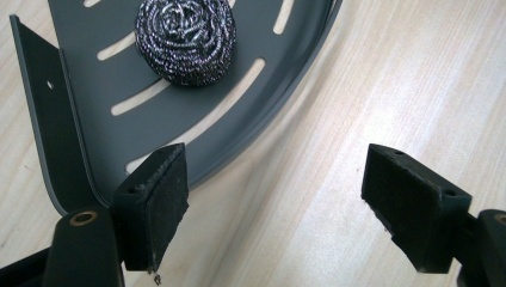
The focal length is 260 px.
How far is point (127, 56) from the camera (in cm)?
17.8
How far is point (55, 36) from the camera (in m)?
0.179
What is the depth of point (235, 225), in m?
0.166
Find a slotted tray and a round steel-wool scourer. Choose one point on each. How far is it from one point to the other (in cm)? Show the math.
Slotted tray: at (92, 140), depth ≈ 17.0 cm
Round steel-wool scourer: at (185, 28), depth ≈ 13.8 cm
Gap in the image plane ≈ 9.2 cm
Depth gap = 17.0 - 13.8 = 3.2 cm
Distance = √(gap in the image plane² + depth gap²) = √(9.2² + 3.2²) = 9.7 cm
